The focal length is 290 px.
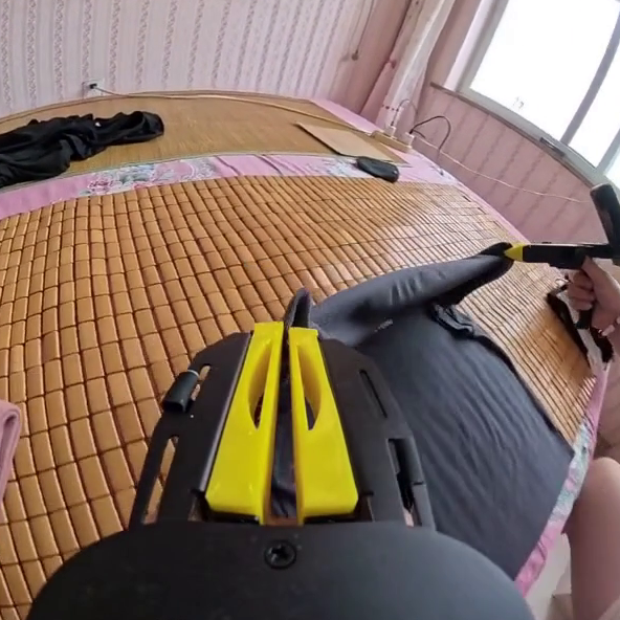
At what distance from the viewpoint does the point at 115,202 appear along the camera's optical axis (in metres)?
0.442

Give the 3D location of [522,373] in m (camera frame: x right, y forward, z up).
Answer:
(0.391, 0.452, -0.111)

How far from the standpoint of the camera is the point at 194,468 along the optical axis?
62 mm

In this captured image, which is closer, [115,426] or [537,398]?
[115,426]

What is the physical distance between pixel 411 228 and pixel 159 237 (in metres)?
0.544

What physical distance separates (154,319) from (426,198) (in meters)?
0.853

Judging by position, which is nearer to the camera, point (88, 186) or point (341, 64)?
point (88, 186)

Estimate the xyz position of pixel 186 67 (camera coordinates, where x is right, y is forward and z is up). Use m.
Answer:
(-0.567, 1.052, 1.171)

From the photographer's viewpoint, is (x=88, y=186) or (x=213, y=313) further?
(x=88, y=186)

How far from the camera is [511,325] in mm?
540

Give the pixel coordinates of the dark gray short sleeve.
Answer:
(456, 407)

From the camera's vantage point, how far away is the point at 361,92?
65.73 inches

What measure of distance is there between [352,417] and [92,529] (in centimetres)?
25.9

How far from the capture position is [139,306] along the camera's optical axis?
0.322 metres

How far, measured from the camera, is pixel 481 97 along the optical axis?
1407 mm

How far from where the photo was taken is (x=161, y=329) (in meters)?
0.313

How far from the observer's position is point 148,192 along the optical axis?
0.488 metres

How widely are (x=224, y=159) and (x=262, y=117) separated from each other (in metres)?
0.504
